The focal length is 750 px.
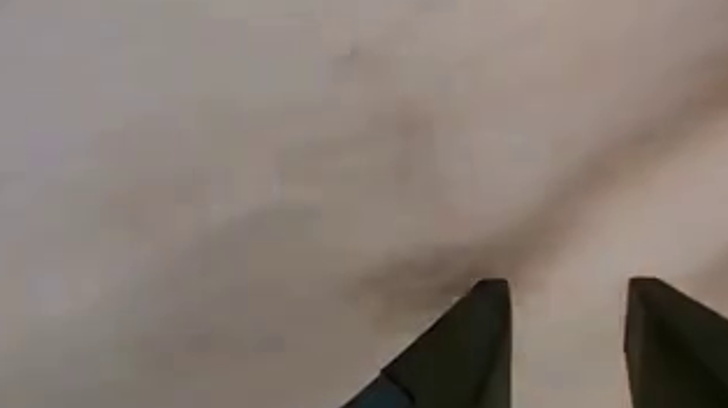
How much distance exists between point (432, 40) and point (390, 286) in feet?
0.166

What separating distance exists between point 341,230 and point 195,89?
0.131 feet

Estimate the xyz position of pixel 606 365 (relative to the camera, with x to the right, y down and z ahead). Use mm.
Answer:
(51, 34, 154)

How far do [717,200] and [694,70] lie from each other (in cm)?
3.0

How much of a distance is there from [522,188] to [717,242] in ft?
0.166

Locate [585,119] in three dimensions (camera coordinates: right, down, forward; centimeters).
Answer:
(4.8, -1.8, 15.7)

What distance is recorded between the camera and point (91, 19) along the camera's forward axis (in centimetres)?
13.8

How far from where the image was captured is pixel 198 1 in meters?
0.142

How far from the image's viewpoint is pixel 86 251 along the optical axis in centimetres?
14.7

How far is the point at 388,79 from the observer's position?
149 mm

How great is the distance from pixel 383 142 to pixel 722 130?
0.079 m

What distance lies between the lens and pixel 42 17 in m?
0.136

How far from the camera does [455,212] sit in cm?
15.0

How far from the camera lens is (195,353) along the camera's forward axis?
0.150 m

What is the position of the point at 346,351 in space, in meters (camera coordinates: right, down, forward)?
(-0.003, 0.030, 0.156)

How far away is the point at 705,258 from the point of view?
16.2 cm

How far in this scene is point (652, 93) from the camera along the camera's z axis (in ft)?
0.528

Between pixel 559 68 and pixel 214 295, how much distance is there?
0.278 ft
